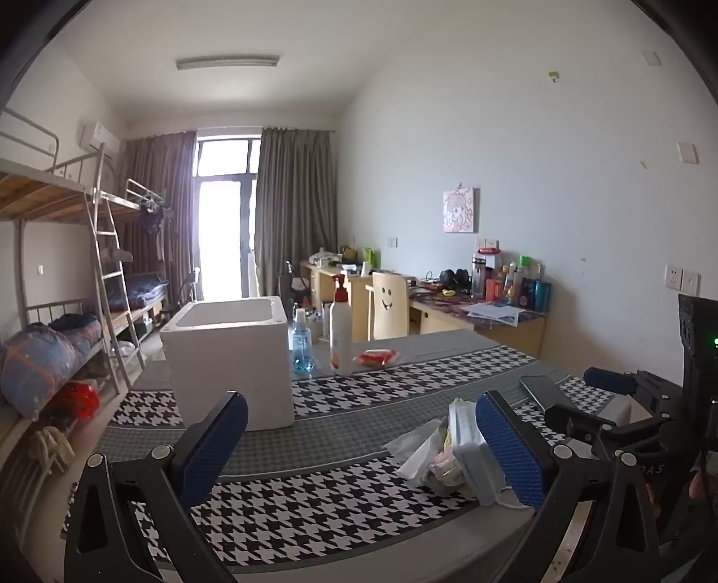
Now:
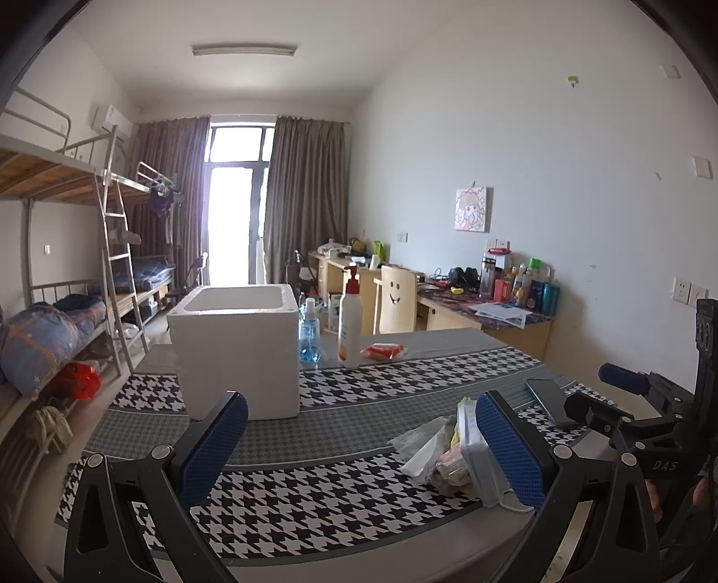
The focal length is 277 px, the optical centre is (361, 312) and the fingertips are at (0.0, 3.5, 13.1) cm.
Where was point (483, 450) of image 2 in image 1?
[475, 450]
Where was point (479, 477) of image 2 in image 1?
[473, 476]
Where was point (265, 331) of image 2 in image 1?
[257, 343]
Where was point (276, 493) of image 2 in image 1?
[274, 501]
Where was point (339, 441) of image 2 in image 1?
[335, 447]
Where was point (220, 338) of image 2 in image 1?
[213, 352]
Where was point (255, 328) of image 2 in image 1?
[247, 340]
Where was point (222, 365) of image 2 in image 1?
[216, 378]
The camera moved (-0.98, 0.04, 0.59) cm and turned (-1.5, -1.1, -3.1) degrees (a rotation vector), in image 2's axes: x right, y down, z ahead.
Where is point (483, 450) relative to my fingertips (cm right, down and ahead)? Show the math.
In image 1: (475, 450)
Lens distortion: too large to triangulate
Estimated depth: about 22.0 cm
Right of the camera: about 11.6 cm
Down from the camera: about 13.1 cm
Offset = (right, down, depth) - fingertips = (11.6, 13.1, 22.0) - (0.0, 3.5, 13.1) = (11.6, 9.6, 8.9) cm
Is that point where the fingertips would close? no
